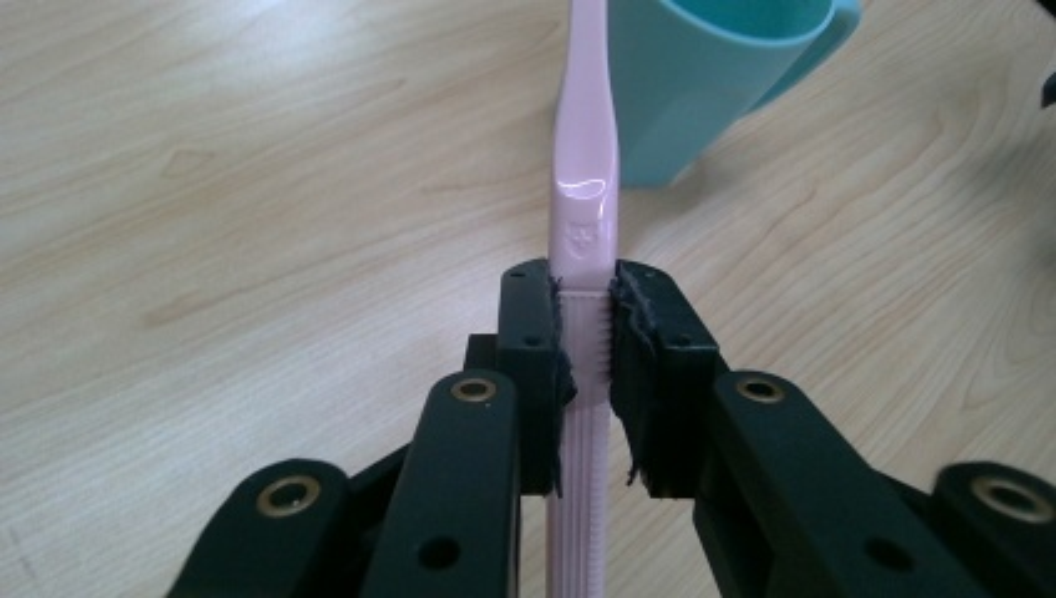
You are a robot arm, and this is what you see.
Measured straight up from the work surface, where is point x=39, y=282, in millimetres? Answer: 0 mm
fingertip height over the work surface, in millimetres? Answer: 108 mm
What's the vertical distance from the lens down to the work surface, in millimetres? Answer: 206 mm
